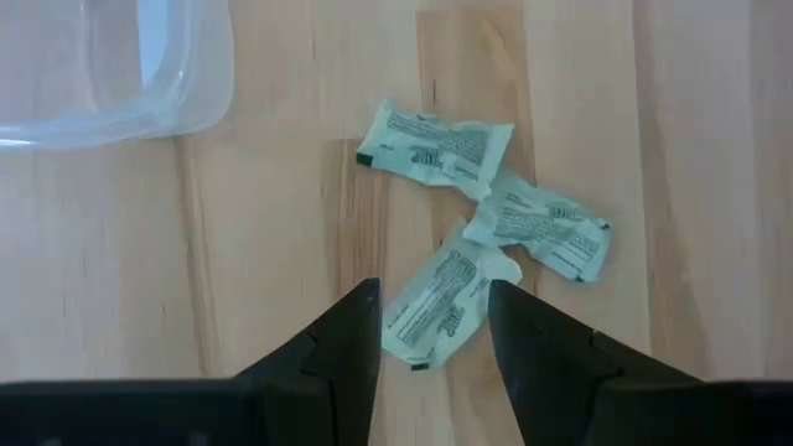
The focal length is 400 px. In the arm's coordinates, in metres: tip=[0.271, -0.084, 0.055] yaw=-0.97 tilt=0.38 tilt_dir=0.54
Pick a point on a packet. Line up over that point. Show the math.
Packet: at (444, 154)
Going straight down, the gripper lands at: (423, 280)
Offset right in the picture ~ 0.008 m
Offset up in the picture ~ 0.048 m
Picture right, in the arm's axes = (cos(yaw), sin(yaw)) = (cos(-0.97), sin(-0.97)) = (0.565, -0.825)
Picture up, in the arm's axes = (-sin(yaw), cos(yaw)) = (0.825, 0.565)
Move = offset right * picture right + offset up * picture up = 0.008 * (0.565, -0.825) + 0.048 * (0.825, 0.565) = (0.044, 0.021) m
New position = tip + move = (0.271, -0.084) + (0.044, 0.021) = (0.315, -0.063) m
Length of the move = sqrt(0.044**2 + 0.021**2) = 0.049 m
Lined up before the move (within 0.02 m)? 0.049 >= 0.02, so no
